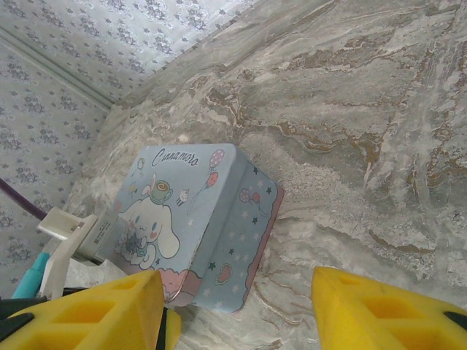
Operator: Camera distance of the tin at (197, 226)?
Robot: About 214 millimetres from the camera.
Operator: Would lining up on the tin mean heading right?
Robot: No.
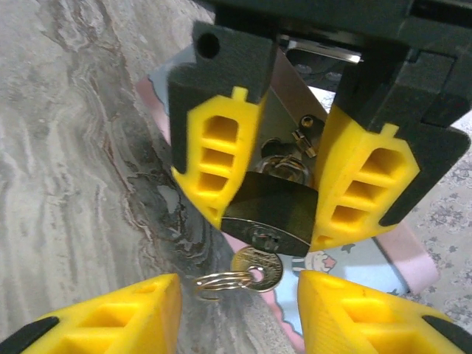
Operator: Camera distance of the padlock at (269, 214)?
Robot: About 95 millimetres from the camera.
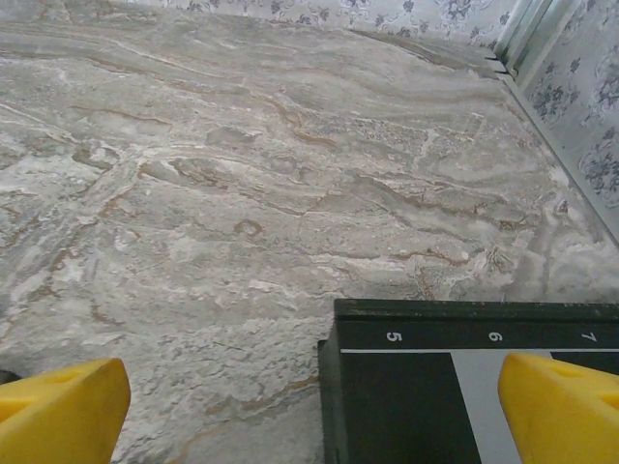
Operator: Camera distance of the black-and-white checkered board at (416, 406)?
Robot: About 122 millimetres from the camera.
